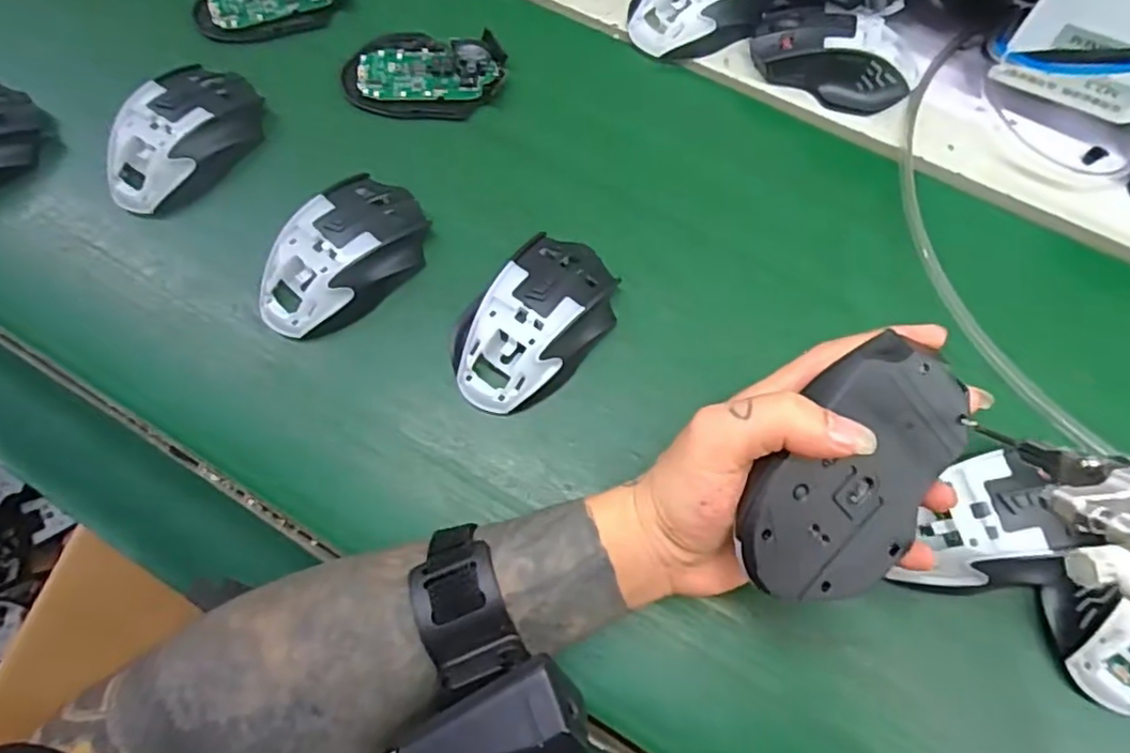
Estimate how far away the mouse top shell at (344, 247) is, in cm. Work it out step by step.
Edge pixels: (261, 319), (413, 196)
Physical size: about 12.1 cm
Apparent size = sqrt((413 - 261)^2 + (319 - 196)^2) = 196 px
Focal length: about 650 px
Depth = focal length * physical size / apparent size = 650 * 12.1 / 196 = 40.1 cm
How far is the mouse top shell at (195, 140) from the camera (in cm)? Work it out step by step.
Edge pixels: (108, 138), (263, 137)
Physical size: about 10.5 cm
Apparent size = sqrt((263 - 108)^2 + (138 - 137)^2) = 155 px
Depth = focal length * physical size / apparent size = 650 * 10.5 / 155 = 44.0 cm
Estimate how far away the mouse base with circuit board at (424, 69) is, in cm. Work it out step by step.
Edge pixels: (340, 80), (506, 73)
Physical size: about 11.8 cm
Apparent size = sqrt((506 - 340)^2 + (80 - 73)^2) = 166 px
Depth = focal length * physical size / apparent size = 650 * 11.8 / 166 = 46.2 cm
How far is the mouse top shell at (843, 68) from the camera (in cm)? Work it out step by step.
Edge pixels: (749, 49), (917, 73)
Physical size: about 11.9 cm
Apparent size = sqrt((917 - 749)^2 + (73 - 49)^2) = 170 px
Depth = focal length * physical size / apparent size = 650 * 11.9 / 170 = 45.5 cm
